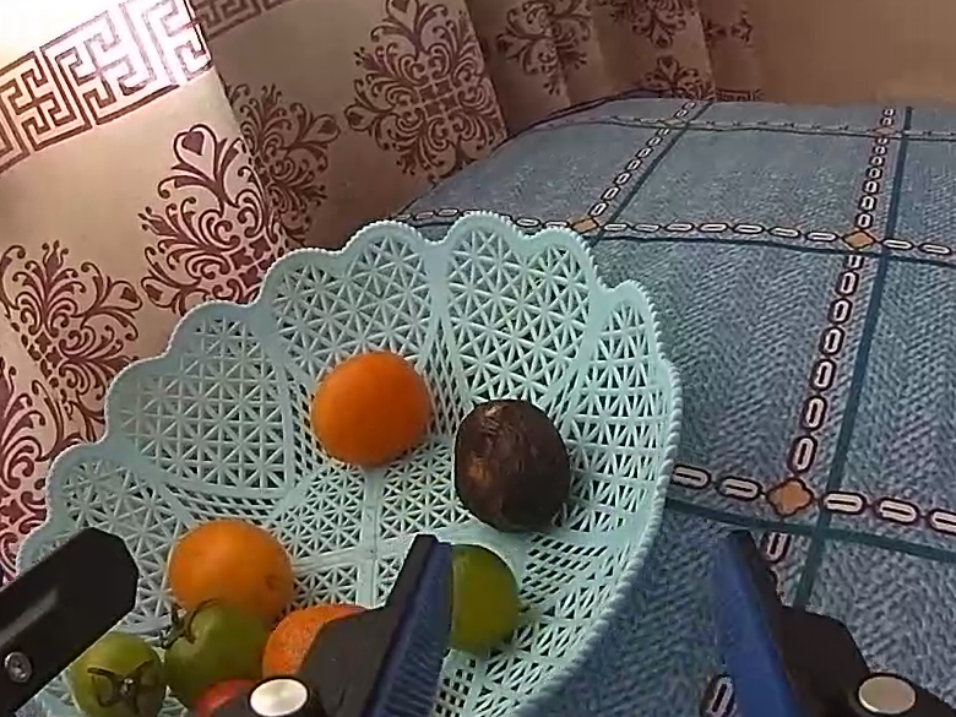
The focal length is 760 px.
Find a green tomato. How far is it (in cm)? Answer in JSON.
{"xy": [483, 582], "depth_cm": 18.8}
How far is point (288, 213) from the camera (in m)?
0.49
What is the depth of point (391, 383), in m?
0.25
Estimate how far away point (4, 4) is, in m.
0.24
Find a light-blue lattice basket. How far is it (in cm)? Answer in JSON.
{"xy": [504, 311], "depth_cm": 26.1}
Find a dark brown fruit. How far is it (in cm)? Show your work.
Position in the image: (511, 461)
Endpoints: (511, 400), (511, 530)
Span in pixels = 530 - 400 = 130 px
Real span ≈ 3.7 cm
Distance from the camera = focal length · real span / span in pixels = 760 · 3.7 / 130 = 21.6 cm
